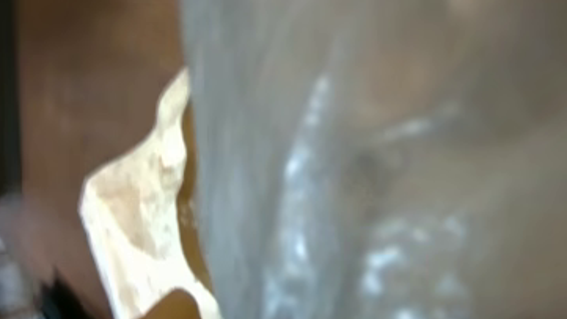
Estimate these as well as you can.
Prompt: Is the point at 360,154 out past 0.3 m from the camera? Yes or no?
Response: No

Prompt: Let me know the depth of the point at 69,51.
Response: 0.423 m.

Prompt: How far is the point at 360,154 located from the point at 509,253?
Response: Around 0.079 m.

